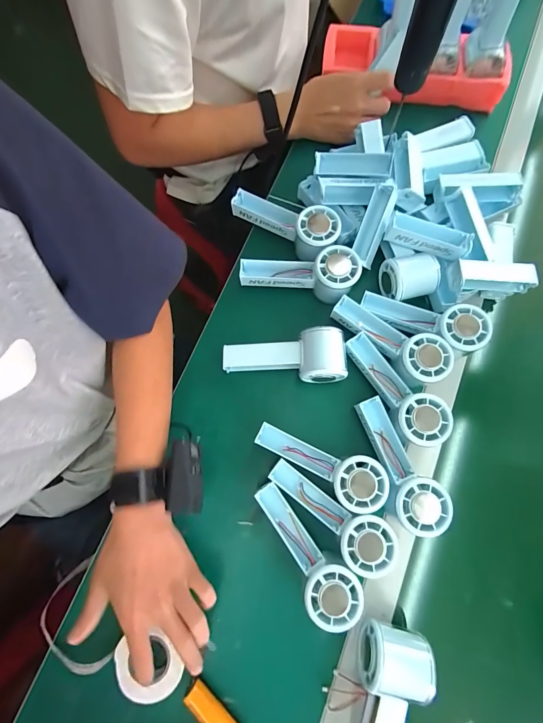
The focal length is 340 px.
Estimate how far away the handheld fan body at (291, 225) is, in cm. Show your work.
Opposite edges: (231, 208), (341, 231)
Real size ≈ 15.1 cm
Size in pixels = √((341 - 231)² + (231 - 208)²) = 112 px
Distance = focal length × real size / size in pixels = 340 × 15.1 / 112 = 45.8 cm
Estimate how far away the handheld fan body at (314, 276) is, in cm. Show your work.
Opposite edges: (240, 285), (362, 266)
Real size ≈ 16.2 cm
Size in pixels = √((362 - 240)² + (285 - 266)²) = 123 px
Distance = focal length × real size / size in pixels = 340 × 16.2 / 123 = 44.8 cm
